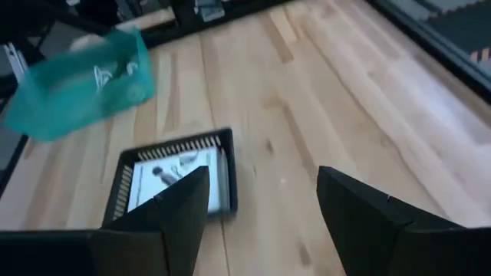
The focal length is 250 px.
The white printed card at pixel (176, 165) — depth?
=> Roughly 32.1 centimeters from the viewpoint.
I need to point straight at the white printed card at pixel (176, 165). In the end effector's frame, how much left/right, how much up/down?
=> It's 9.9 centimeters left and 9.3 centimeters down in the gripper's frame.
